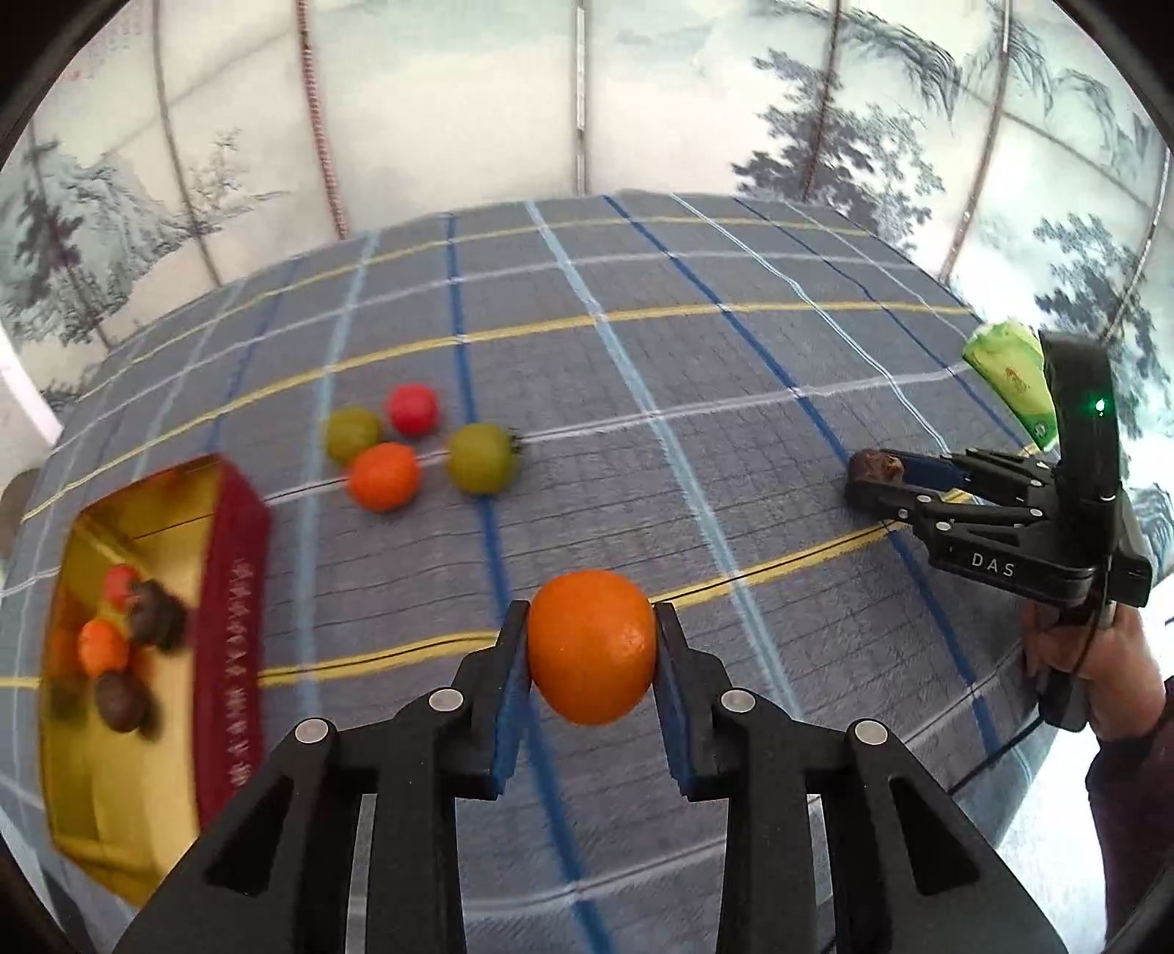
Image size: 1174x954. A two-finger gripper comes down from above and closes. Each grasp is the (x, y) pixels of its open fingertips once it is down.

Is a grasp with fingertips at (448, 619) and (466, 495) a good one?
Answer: No

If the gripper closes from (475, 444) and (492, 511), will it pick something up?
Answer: Yes

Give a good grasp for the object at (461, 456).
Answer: [[434, 489], [543, 459]]

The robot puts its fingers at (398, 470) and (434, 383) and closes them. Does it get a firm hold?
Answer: No

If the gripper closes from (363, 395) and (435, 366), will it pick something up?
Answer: No

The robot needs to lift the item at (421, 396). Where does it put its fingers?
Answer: [[377, 439], [457, 406]]

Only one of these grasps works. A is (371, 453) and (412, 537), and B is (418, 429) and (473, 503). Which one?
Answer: A

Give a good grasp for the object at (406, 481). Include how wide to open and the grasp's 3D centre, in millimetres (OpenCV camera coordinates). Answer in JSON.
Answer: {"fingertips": [[343, 520], [440, 460]], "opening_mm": 61, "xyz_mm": [-102, -3, 218]}

